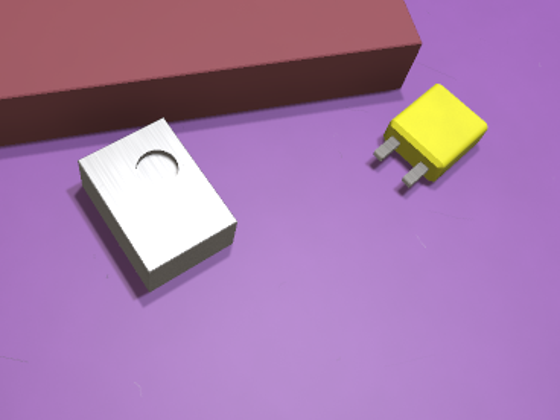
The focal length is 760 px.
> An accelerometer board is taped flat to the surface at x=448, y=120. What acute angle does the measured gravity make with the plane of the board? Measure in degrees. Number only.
90
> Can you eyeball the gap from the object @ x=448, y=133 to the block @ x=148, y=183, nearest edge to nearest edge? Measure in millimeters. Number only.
97
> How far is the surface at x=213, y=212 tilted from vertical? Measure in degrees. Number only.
90
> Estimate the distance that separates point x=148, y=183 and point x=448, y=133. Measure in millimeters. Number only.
173
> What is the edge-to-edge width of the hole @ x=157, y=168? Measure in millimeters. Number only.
22
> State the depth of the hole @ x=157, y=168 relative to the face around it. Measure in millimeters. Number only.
4
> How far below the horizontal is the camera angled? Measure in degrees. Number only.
63
